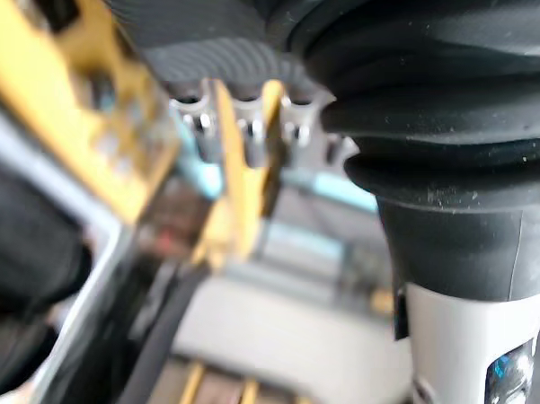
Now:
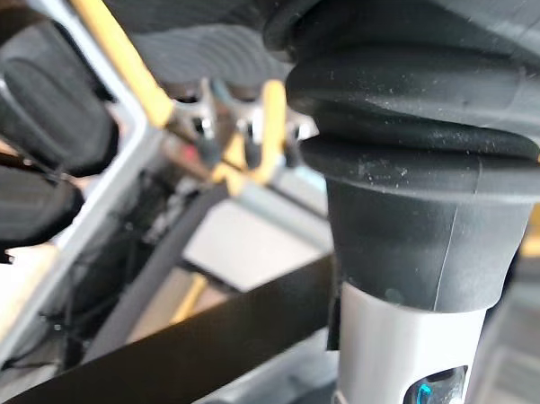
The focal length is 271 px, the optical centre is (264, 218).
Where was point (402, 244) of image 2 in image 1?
on the gripper
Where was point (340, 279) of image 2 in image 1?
on the gripper
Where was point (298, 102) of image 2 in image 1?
on the gripper
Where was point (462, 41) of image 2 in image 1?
on the gripper
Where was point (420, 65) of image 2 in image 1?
on the gripper
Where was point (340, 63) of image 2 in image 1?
on the gripper
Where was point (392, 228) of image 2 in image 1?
on the gripper
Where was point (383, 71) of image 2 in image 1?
on the gripper
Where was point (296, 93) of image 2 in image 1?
on the gripper
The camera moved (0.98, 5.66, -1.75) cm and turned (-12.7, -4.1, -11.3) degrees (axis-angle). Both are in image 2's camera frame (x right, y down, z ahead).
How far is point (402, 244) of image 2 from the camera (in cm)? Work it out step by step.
In image 1: it moves with the camera, so can't triangulate
Depth by eye ≈ 7.3 cm
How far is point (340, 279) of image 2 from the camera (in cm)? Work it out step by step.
In image 1: it moves with the camera, so can't triangulate
Depth by eye ≈ 9.3 cm
